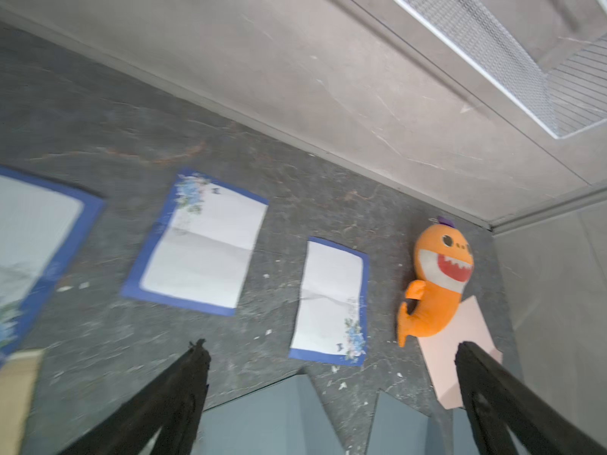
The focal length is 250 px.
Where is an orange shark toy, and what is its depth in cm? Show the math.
Position in the image: (443, 254)
Endpoints: (424, 336), (452, 224)
Span in the image = √((452 − 424)² + (336 − 224)²) = 115 px
Real span ≈ 20.1 cm
Depth = focal length × real span ÷ span in the image = 250 × 20.1 ÷ 115 = 43.7 cm
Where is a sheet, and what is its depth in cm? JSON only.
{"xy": [329, 337], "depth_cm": 37.9}
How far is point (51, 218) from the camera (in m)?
0.27
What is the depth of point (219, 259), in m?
0.34
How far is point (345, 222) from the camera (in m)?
0.47
